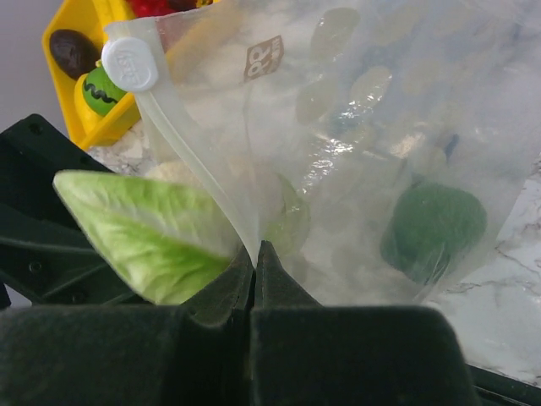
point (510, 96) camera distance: 299 mm
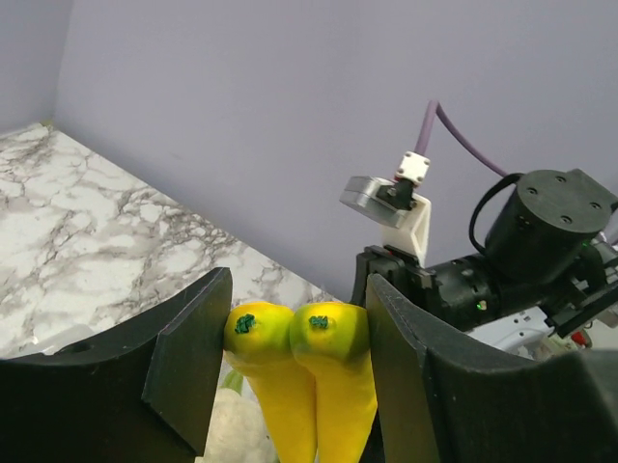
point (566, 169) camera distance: 649 mm
